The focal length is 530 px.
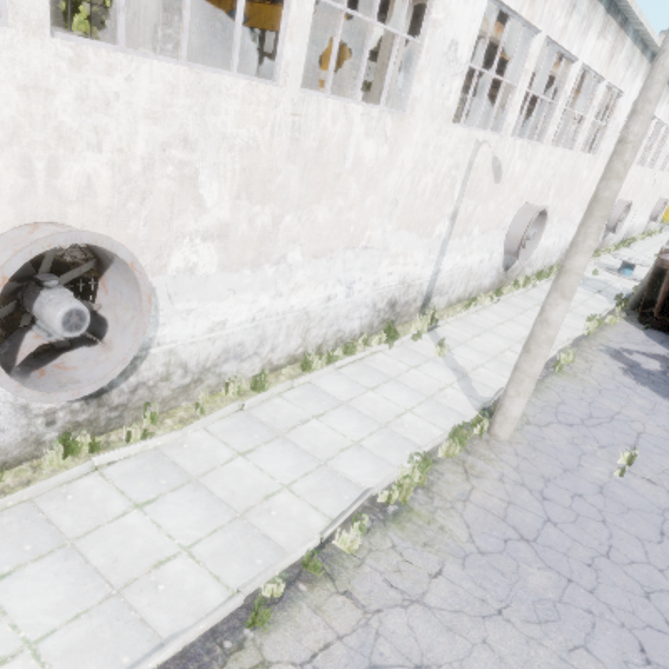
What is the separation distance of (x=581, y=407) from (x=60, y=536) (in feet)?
39.1

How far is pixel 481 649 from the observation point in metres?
6.25

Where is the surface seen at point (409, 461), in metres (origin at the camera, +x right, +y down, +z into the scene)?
(1.31, 2.27, 9.27)

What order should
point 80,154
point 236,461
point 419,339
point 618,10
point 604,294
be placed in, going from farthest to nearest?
point 604,294 > point 618,10 > point 419,339 > point 236,461 > point 80,154

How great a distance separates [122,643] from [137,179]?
18.6ft

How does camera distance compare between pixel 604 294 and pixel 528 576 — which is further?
pixel 604 294

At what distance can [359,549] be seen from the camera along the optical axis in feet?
23.9

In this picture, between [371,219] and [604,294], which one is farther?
[604,294]

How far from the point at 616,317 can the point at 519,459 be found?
12980 millimetres

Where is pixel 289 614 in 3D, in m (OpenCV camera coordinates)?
(-0.54, 3.38, 6.09)

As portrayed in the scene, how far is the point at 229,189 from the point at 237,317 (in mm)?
2386

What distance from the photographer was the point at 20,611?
5.36m

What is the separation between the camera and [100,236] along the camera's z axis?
6308 millimetres

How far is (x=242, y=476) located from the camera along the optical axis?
8.20m

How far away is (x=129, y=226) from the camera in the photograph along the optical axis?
7376 millimetres

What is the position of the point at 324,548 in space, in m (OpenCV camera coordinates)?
(-0.15, 3.01, 7.20)

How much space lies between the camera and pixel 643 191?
40.3 meters

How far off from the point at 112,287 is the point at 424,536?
584 cm

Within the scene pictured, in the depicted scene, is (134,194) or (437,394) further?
(437,394)

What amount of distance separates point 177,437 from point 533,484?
648 centimetres

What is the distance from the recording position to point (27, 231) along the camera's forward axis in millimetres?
6115

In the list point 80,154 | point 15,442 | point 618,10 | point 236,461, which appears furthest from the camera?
point 618,10

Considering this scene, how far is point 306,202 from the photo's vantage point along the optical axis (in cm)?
1025
